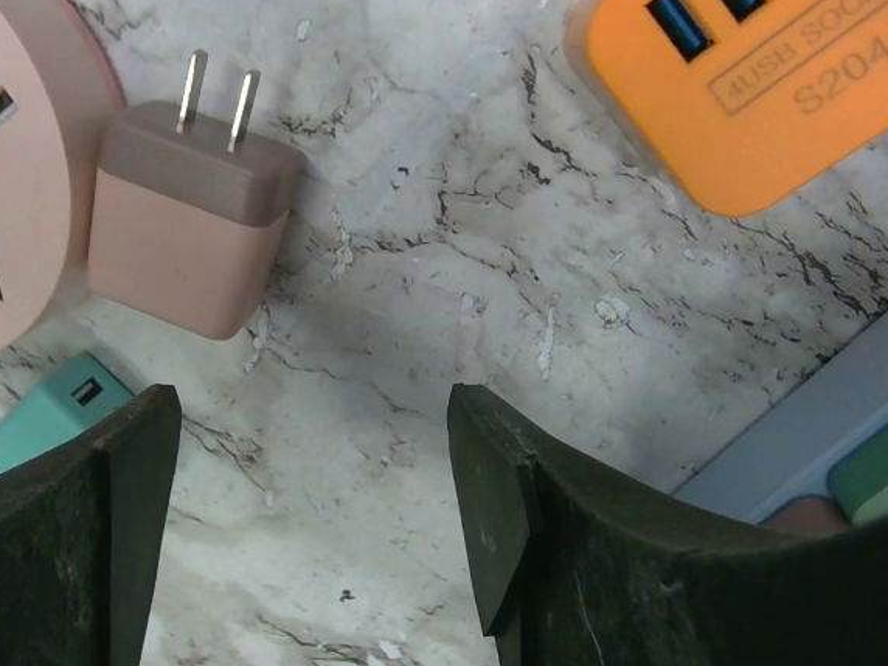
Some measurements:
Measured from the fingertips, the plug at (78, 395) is 7.7 cm away.
